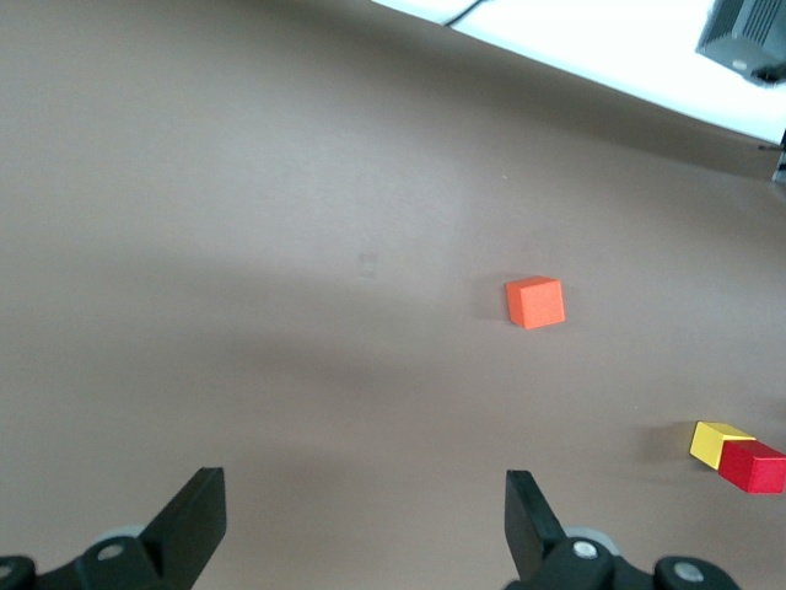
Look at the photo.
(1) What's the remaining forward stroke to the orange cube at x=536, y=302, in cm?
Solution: Roughly 39.1 cm ahead of the tips.
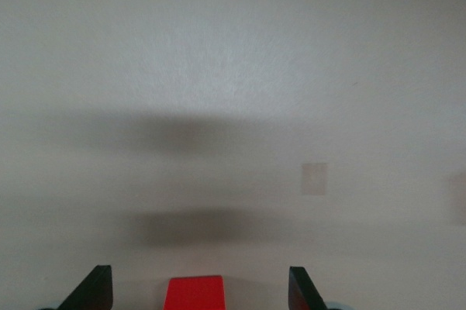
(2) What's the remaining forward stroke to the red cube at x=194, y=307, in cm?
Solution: Roughly 6.8 cm ahead of the tips.
